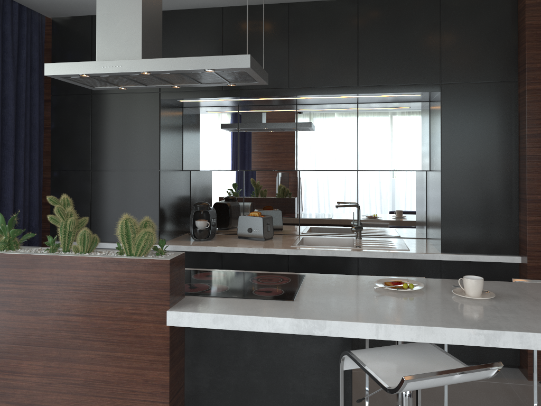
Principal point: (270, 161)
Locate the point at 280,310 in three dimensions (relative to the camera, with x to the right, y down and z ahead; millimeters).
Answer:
(42, 612, 1921)

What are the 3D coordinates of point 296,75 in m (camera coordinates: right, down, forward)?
(0.19, -0.62, 3.39)

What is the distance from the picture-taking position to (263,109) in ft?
12.8

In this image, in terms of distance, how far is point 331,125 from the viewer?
3811 millimetres

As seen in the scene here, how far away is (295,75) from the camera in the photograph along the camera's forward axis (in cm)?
339

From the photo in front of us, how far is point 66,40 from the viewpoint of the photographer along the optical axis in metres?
3.72

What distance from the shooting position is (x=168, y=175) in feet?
12.3

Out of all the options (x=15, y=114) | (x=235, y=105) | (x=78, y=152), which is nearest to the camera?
(x=15, y=114)

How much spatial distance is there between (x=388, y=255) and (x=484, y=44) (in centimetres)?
157

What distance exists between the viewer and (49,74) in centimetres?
230

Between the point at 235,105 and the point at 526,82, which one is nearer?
the point at 526,82

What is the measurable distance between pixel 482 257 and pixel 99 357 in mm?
2431

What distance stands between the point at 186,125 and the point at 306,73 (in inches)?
48.6

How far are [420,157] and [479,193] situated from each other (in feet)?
2.06

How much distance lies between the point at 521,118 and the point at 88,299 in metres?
2.79

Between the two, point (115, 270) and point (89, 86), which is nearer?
point (115, 270)

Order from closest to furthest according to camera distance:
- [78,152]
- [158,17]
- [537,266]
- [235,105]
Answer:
[158,17]
[537,266]
[78,152]
[235,105]

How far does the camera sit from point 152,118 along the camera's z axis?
358cm

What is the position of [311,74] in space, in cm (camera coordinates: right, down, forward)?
(30, -62, 337)

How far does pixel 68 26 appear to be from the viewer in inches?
147

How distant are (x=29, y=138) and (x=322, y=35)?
92.0 inches

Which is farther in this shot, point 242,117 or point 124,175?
point 242,117

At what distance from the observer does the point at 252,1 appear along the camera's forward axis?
3399mm
